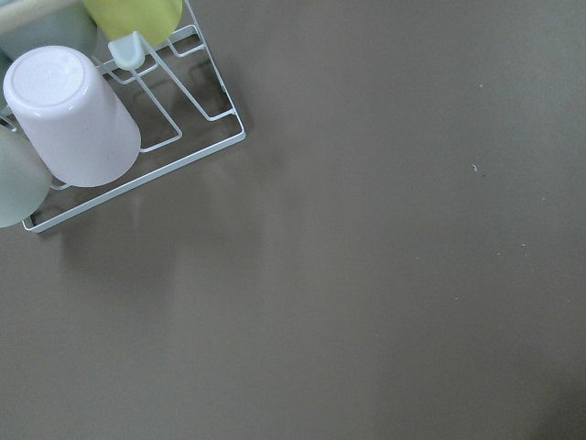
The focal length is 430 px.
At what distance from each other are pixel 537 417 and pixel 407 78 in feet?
1.103

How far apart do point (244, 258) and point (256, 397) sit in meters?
0.125

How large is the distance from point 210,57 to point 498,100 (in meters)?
0.290

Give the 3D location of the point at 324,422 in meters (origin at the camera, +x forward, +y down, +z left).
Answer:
(0.375, 0.176, -0.027)

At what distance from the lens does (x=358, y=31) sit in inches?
17.35

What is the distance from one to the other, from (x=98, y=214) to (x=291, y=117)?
212mm

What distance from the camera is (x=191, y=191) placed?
0.416 metres

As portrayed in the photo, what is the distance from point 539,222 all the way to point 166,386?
378mm

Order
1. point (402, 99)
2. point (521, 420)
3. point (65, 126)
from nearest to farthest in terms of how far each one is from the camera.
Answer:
point (65, 126) → point (521, 420) → point (402, 99)

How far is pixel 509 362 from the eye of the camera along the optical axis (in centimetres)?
38.0

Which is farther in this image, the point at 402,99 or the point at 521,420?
the point at 402,99

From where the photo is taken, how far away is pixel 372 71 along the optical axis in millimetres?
432

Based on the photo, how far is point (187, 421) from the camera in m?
0.379

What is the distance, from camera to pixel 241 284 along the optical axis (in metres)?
0.399

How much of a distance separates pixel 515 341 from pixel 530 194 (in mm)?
138

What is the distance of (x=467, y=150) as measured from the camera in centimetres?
41.5

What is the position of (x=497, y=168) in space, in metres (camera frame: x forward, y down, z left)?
(0.411, -0.052, -0.197)

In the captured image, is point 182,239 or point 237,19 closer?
point 182,239

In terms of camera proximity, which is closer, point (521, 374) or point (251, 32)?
point (521, 374)

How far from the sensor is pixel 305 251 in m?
0.403

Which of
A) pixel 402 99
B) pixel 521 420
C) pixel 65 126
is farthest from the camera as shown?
pixel 402 99

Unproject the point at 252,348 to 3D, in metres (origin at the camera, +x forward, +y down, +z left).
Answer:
(0.388, 0.115, 0.038)

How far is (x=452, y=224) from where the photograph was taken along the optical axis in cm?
40.3
